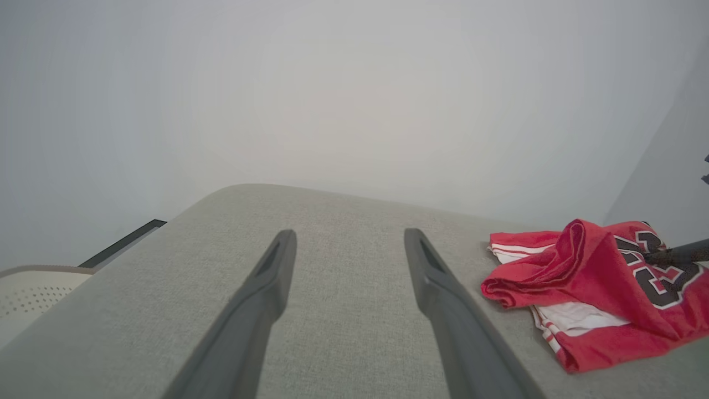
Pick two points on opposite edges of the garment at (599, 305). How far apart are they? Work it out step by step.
Physical span ≈ 13.4 cm
Endpoints: (585, 221), (609, 366)
Span in the image = √((609 − 585)² + (366 − 221)²) = 147 px
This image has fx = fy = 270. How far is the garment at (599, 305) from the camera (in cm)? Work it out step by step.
Distance from the camera = focal length × physical span / span in the image = 270 × 13.4 / 147 = 24.6 cm
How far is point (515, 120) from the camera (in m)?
0.65
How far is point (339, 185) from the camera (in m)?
0.80
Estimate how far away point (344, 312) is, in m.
0.27
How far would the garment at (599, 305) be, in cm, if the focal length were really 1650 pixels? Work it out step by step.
Distance from the camera = focal length × physical span / span in the image = 1650 × 13.4 / 147 = 150.4 cm
